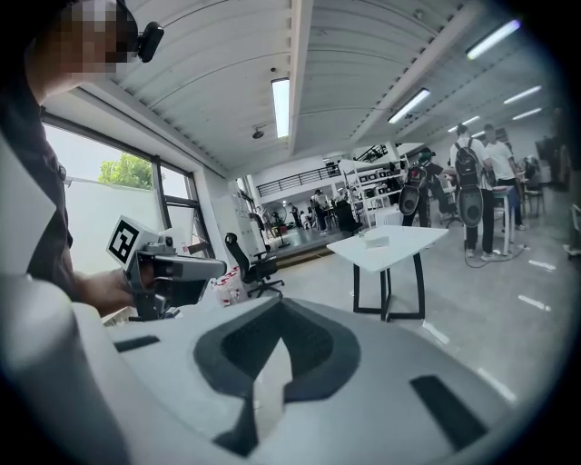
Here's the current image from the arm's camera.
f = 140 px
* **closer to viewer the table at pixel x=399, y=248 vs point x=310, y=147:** The table at pixel x=399, y=248
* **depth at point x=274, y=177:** 4.63 m
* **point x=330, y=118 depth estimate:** 2.34 m
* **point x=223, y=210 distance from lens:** 2.41 m
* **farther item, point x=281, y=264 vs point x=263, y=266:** Point x=281, y=264
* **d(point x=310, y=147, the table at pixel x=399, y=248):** 3.69 m
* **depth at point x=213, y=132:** 1.85 m
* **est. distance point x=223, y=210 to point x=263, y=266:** 1.27 m
